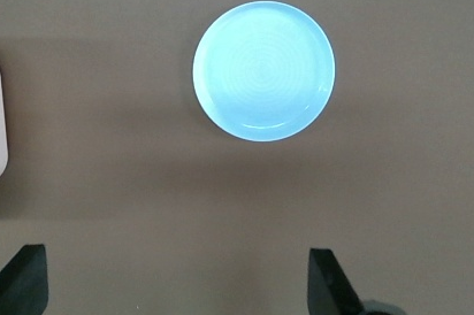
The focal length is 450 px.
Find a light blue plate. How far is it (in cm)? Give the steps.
Location: (262, 66)
Opposite edges: (193, 71), (334, 71)
Span in pixels = 334 - 193 = 141 px
Real span ≈ 18.3 cm
Depth = focal length × real span / span in pixels = 450 × 18.3 / 141 = 58.4 cm
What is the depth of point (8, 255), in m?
0.65
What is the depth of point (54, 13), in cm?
58.7
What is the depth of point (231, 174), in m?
0.62
